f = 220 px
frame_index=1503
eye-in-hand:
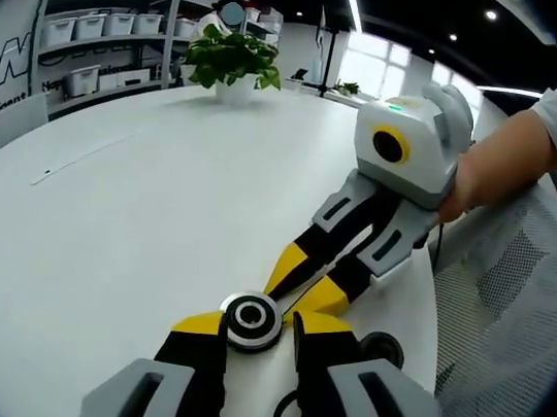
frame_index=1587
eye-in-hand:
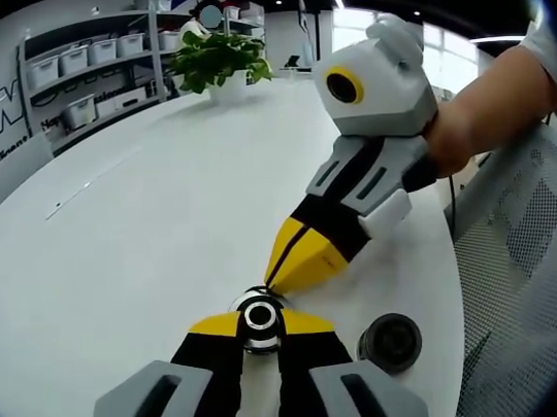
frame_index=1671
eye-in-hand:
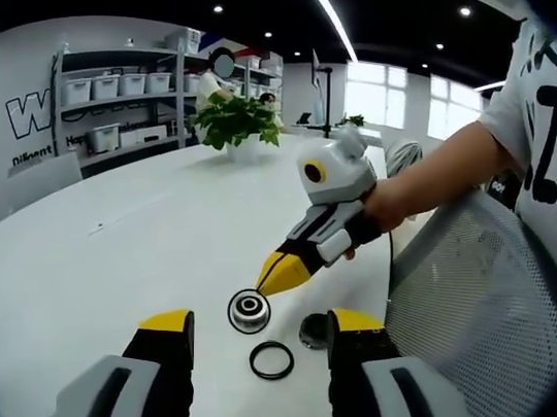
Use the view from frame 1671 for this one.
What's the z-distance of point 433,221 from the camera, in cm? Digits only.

28.7

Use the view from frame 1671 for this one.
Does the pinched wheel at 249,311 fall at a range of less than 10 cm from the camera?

Nope.

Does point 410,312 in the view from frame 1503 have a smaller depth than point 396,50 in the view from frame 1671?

Yep.

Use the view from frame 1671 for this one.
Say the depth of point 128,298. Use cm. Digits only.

23.4

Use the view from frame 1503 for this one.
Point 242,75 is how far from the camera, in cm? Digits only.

62.9

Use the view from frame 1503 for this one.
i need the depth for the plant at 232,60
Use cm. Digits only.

57.4

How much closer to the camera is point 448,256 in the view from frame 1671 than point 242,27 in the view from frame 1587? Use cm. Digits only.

278.9

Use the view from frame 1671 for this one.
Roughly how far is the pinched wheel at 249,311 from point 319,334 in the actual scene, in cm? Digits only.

8.3

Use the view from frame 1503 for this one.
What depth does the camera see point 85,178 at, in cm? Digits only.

22.5

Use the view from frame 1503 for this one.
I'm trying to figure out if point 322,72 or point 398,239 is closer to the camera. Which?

point 398,239

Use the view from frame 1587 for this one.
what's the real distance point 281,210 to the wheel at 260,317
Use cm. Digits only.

12.6

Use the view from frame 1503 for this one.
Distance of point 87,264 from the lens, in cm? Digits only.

13.3

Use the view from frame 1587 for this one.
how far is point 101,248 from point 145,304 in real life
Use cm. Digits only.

10.6

